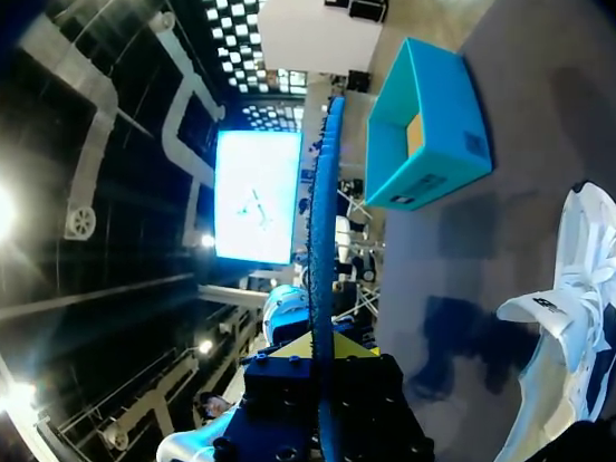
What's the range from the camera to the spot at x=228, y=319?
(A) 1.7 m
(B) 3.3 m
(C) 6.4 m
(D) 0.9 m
C

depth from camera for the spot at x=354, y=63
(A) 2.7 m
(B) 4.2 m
B

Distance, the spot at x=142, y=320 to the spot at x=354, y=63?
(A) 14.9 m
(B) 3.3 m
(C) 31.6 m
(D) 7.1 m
D

